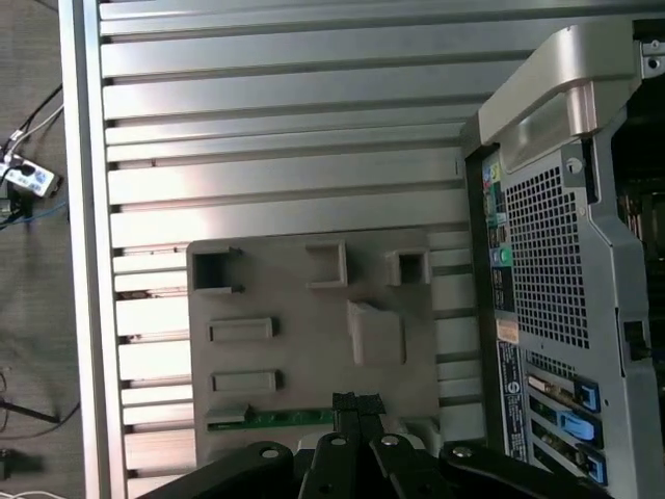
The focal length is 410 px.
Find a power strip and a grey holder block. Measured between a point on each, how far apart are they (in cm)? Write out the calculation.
Power strip: at (43, 182), depth ≈ 117.5 cm
Grey holder block: at (375, 330), depth ≈ 23.0 cm
Difference across the image ≈ 89.2 cm
Depth difference = 117.5 - 23.0 = 94.5 cm
Distance = sqrt(difference across the image^2 + depth difference^2) = sqrt(89.2^2 + 94.5^2) = 129.9 cm
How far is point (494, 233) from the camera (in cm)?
35.0
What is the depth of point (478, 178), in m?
0.362
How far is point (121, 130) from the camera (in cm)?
37.6
